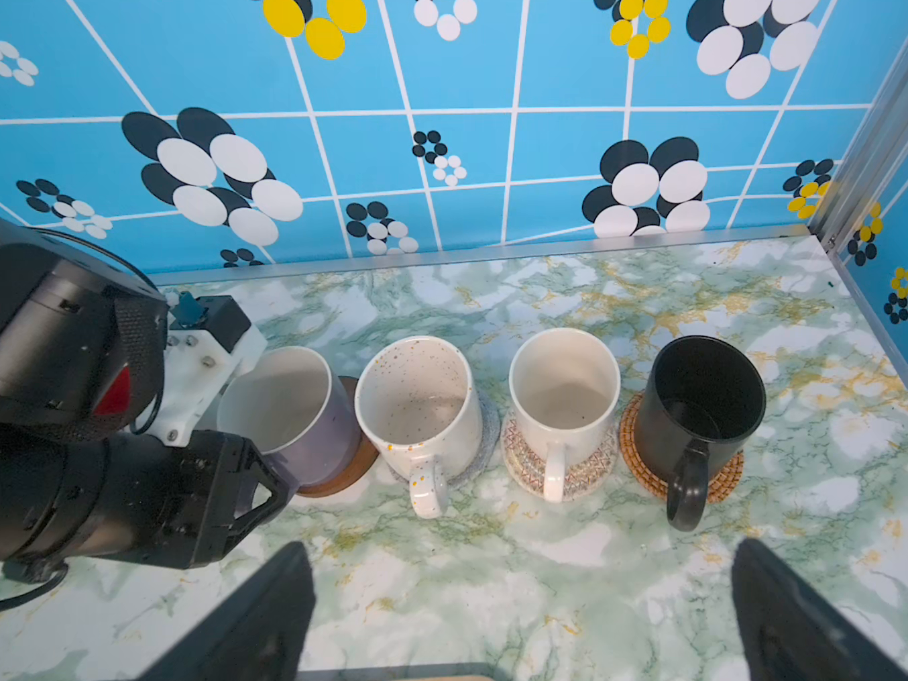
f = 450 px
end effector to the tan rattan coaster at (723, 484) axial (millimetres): 219
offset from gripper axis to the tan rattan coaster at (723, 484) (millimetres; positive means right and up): (179, -207)
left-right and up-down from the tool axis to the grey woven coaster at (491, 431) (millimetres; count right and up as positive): (-19, -196)
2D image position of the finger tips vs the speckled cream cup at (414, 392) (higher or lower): lower
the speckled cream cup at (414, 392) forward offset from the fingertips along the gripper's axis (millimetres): 282
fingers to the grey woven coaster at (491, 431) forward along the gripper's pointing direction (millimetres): 267
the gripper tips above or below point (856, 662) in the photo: above
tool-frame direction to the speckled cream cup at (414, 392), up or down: down
